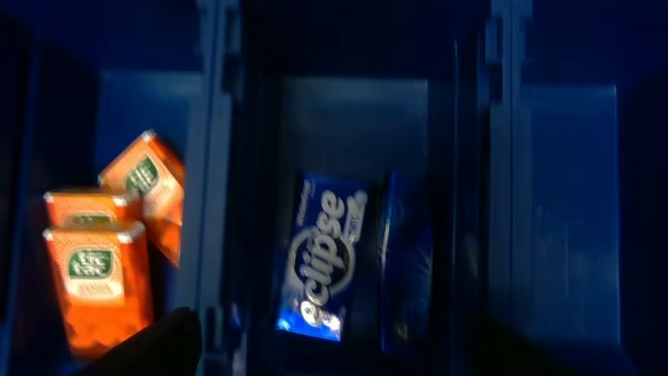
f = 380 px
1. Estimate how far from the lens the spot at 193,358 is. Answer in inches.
Maybe 3.3 in.
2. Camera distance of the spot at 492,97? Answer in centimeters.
I'd say 12.9 cm.
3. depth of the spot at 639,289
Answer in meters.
0.183 m from the camera.
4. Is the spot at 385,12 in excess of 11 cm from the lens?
yep
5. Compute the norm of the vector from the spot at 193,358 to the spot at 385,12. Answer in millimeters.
About 133 mm, straight-line.
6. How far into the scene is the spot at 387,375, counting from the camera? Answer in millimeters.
The camera is 190 mm from the spot at 387,375.
